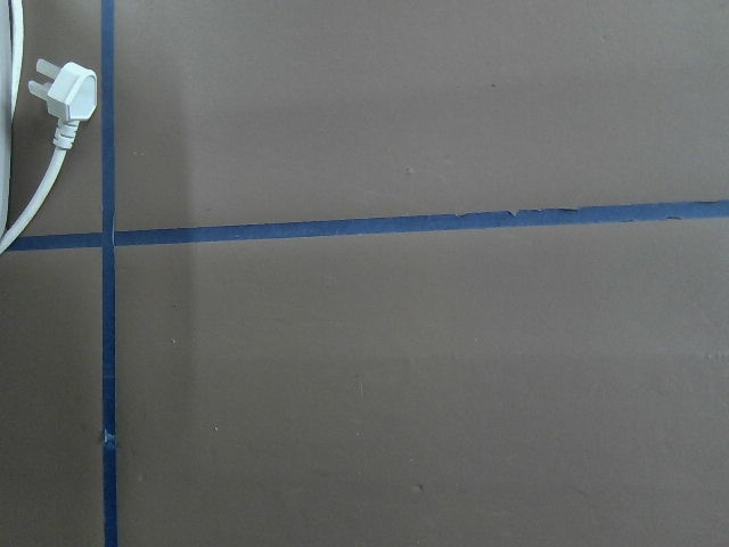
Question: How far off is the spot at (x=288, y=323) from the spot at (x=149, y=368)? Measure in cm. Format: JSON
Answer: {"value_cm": 10.1}

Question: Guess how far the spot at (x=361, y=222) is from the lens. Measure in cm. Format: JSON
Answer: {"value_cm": 33.1}

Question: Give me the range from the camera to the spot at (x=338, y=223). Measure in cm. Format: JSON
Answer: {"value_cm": 33.4}

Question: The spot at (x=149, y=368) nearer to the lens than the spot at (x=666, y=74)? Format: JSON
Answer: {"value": false}

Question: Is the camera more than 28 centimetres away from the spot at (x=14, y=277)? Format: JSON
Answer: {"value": true}

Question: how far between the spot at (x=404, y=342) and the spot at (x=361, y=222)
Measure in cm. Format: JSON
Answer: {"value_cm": 7.9}

